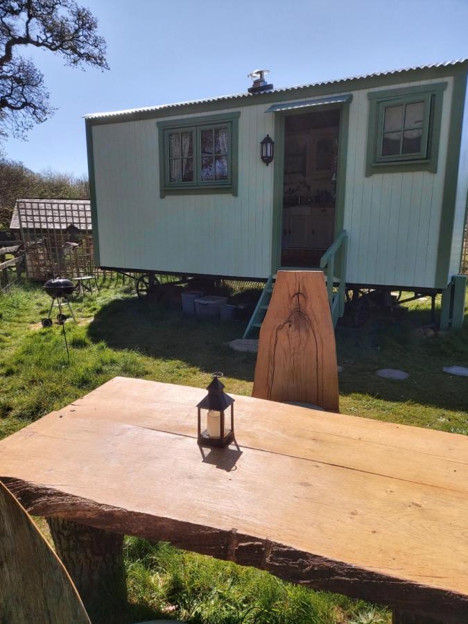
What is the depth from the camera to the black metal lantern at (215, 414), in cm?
152.4
